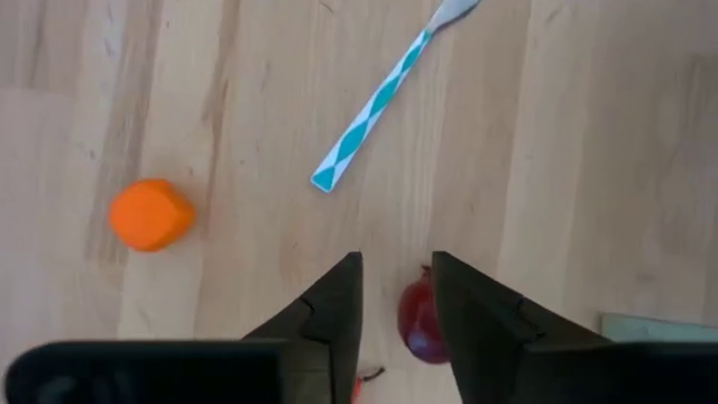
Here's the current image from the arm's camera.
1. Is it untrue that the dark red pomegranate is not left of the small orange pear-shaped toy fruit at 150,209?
No.
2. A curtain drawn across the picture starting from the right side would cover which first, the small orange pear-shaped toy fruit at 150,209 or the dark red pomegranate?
The dark red pomegranate.
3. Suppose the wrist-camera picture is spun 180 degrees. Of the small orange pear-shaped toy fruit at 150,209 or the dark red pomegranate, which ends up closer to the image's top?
The dark red pomegranate.
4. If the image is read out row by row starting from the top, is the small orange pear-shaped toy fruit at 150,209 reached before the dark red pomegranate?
Yes.
